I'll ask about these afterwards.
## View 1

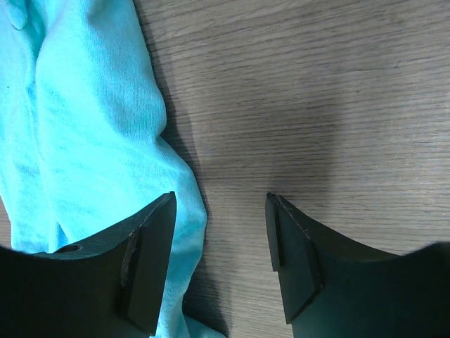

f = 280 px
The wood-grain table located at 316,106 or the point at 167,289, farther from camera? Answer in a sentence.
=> As for the wood-grain table located at 316,106 and the point at 167,289, the farther away is the point at 167,289.
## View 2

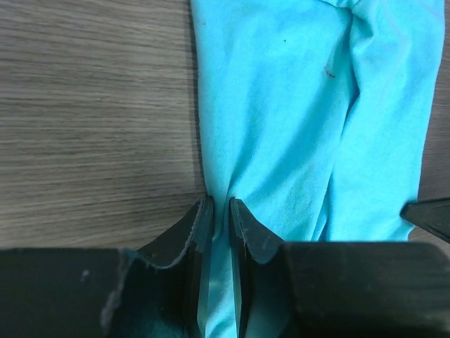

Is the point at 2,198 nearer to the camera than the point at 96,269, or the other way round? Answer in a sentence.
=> Of the point at 2,198 and the point at 96,269, the one nearer the lens is the point at 96,269.
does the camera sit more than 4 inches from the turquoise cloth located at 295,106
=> Yes.
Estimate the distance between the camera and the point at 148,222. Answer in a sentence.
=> The scene depth at the point at 148,222 is 5.6 inches.
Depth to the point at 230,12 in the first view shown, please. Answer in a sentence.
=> The point at 230,12 in the first view shown sits 5.1 inches from the camera.
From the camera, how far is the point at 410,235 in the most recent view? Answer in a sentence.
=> Measured from the camera, the point at 410,235 in the most recent view is 9.5 inches away.
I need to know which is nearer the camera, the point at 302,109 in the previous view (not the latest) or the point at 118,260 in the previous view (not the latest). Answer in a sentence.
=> Of the point at 302,109 in the previous view (not the latest) and the point at 118,260 in the previous view (not the latest), the camera is closer to the point at 118,260 in the previous view (not the latest).
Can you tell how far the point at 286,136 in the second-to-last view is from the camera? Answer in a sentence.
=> The camera's distance to the point at 286,136 in the second-to-last view comes out to 5.5 inches.
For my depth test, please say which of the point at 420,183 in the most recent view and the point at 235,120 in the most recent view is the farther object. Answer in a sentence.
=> Between the point at 420,183 in the most recent view and the point at 235,120 in the most recent view, the more distant from the lens is the point at 420,183 in the most recent view.
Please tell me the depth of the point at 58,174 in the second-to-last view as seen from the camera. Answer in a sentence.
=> The image puts the point at 58,174 in the second-to-last view at a depth of 7.1 inches.
